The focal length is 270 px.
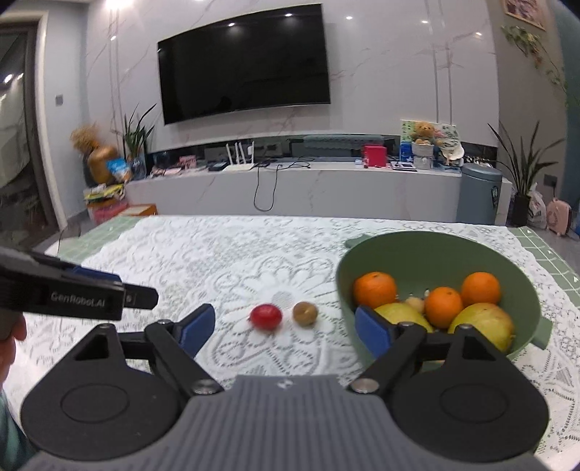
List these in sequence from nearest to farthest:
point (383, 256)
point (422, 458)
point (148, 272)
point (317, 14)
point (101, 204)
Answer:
point (422, 458) < point (383, 256) < point (148, 272) < point (317, 14) < point (101, 204)

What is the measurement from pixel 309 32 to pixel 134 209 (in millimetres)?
1759

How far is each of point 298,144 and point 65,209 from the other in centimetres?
233.8

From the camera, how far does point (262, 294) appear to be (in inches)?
13.64

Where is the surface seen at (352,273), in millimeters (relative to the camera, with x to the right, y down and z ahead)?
(65, 30, 264)

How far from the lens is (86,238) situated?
58.9 cm

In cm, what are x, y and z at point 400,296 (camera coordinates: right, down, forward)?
(13.8, 6.3, 30.3)

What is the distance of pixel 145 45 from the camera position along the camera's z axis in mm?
1560

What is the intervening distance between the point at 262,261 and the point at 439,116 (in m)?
1.67

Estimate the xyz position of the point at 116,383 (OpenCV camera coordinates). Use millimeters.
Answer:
(-41, 34, 50)

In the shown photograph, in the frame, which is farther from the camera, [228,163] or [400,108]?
[228,163]

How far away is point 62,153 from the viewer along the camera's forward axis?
1.89 m

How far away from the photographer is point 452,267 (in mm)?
276

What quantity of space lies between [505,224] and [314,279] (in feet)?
5.80

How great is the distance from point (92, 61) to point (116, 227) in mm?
2510

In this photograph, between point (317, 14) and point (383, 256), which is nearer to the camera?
point (383, 256)

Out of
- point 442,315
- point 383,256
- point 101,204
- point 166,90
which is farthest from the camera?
point 101,204

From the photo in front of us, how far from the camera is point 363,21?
1246 mm

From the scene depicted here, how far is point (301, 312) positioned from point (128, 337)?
8.64 inches

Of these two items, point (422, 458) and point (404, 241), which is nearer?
point (422, 458)

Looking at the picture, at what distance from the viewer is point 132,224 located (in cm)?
65.0

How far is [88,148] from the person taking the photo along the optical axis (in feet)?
6.33

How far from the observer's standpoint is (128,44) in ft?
5.17
